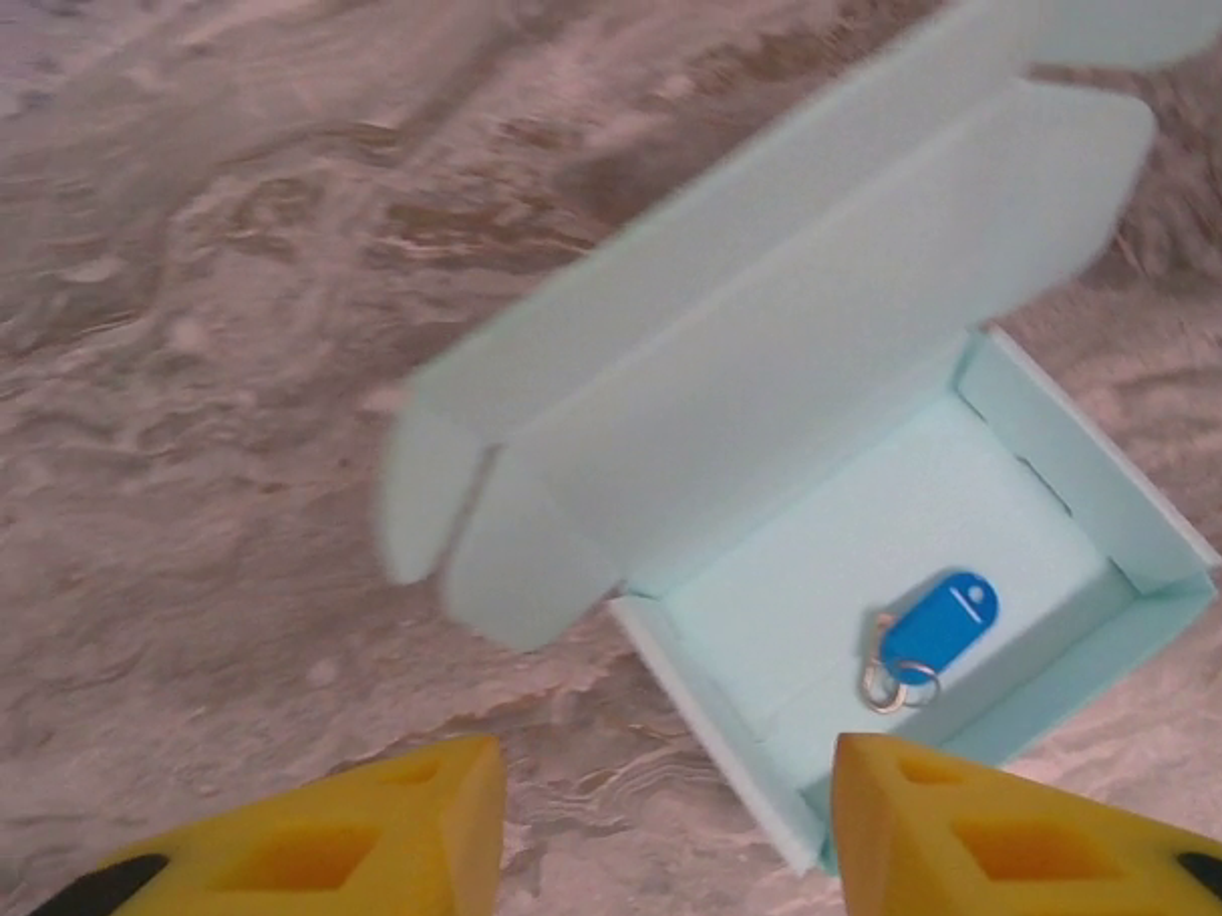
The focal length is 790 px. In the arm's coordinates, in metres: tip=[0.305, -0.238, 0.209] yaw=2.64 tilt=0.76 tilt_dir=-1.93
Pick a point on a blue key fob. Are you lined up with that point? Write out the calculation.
Blue key fob: at (951, 619)
Spot straight below the gripper: (733, 753)
Offset right in the picture ≈ 0.074 m
Offset up in the picture ≈ 0.043 m
Picture right, in the arm's axes = (cos(yaw), sin(yaw)) = (cos(2.64), sin(2.64)) = (-0.877, 0.481)
Picture up, in the arm's axes = (-sin(yaw), cos(yaw)) = (-0.481, -0.877)
Move = offset right × picture right + offset up × picture up = 0.074 × (-0.877, 0.481) + 0.043 × (-0.481, -0.877) = (-0.086, -0.002) m
Target = tip + move = (0.305, -0.238) + (-0.086, -0.002) = (0.219, -0.240) m
Distance to move = √((-0.086)² + (-0.002)²) = 0.086 m
Lined up (within 0.02 m)? 0.086 ≥ 0.02, so no
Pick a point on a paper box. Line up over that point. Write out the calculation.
Paper box: at (757, 421)
Spot straight below the gripper: (733, 753)
Offset right in the picture ≈ 0.011 m
Offset up in the picture ≈ 0.092 m
Picture right, in the arm's axes = (cos(yaw), sin(yaw)) = (cos(2.64), sin(2.64)) = (-0.877, 0.481)
Picture up, in the arm's axes = (-sin(yaw), cos(yaw)) = (-0.481, -0.877)
Move = offset right × picture right + offset up × picture up = 0.011 × (-0.877, 0.481) + 0.092 × (-0.481, -0.877) = (-0.054, -0.075) m
Target = tip + move = (0.305, -0.238) + (-0.054, -0.075) = (0.251, -0.313) m
Distance to move = √((-0.054)² + (-0.075)²) = 0.092 m
Already lined up (within 0.02 m)? 0.092 ≥ 0.02, so no
